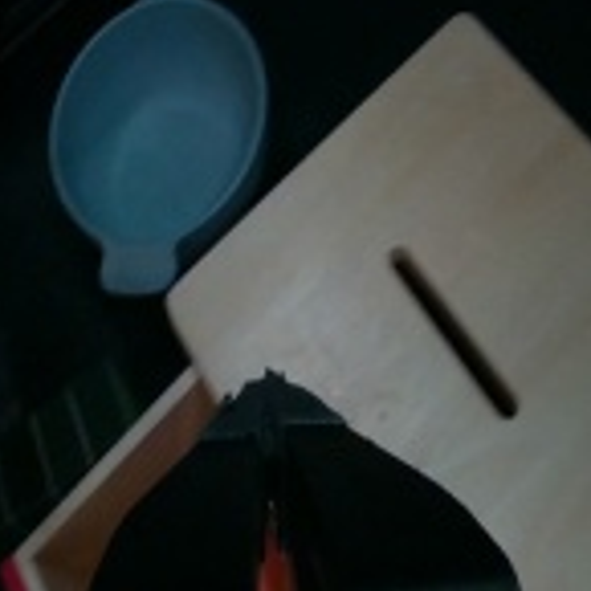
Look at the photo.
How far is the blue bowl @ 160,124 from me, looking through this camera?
The blue bowl @ 160,124 sits about 15 in away.
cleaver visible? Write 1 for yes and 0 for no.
0
